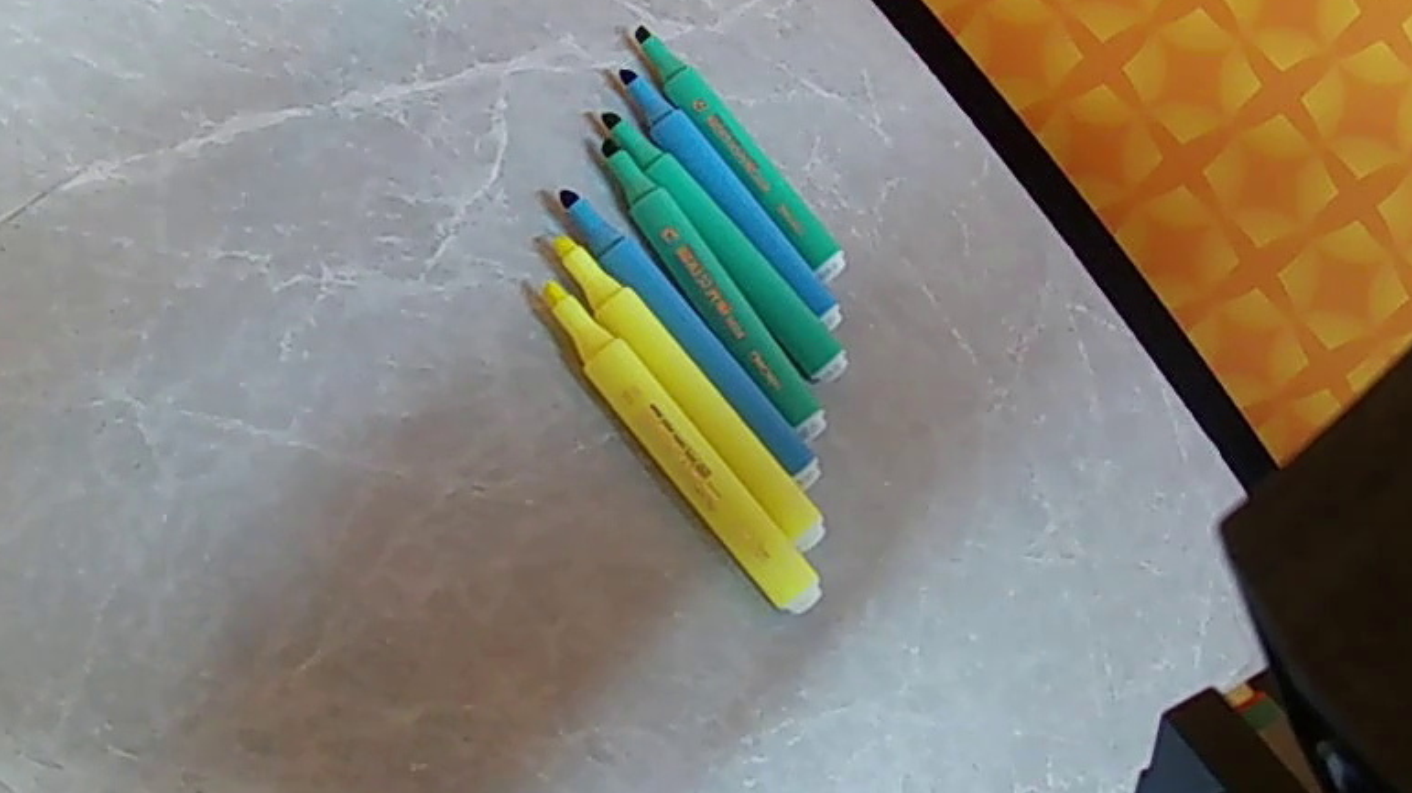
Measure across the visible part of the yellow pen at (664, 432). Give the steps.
Actual span ≈ 12.5 cm
Opposite edges: (543, 287), (811, 607)
Span in pixels = sqrt((811 - 543)^2 + (607 - 287)^2) = 417 px
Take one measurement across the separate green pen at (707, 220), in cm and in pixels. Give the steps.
Actual span ≈ 11.9 cm
Opposite edges: (618, 114), (836, 376)
Span in pixels = sqrt((836 - 618)^2 + (376 - 114)^2) = 341 px
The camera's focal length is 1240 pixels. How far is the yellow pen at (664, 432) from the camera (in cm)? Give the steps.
Distance from the camera = focal length * actual span / span in pixels = 1240 * 12.5 / 417 = 37.2 cm
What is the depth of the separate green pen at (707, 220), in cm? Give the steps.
Distance from the camera = focal length * actual span / span in pixels = 1240 * 11.9 / 341 = 43.3 cm
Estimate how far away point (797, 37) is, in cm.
56.2
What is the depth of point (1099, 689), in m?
0.460
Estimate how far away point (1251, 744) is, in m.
0.146
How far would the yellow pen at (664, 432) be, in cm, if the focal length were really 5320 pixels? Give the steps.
Distance from the camera = focal length * actual span / span in pixels = 5320 * 12.5 / 417 = 159.5 cm
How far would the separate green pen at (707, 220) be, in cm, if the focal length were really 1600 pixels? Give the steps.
Distance from the camera = focal length * actual span / span in pixels = 1600 * 11.9 / 341 = 55.8 cm
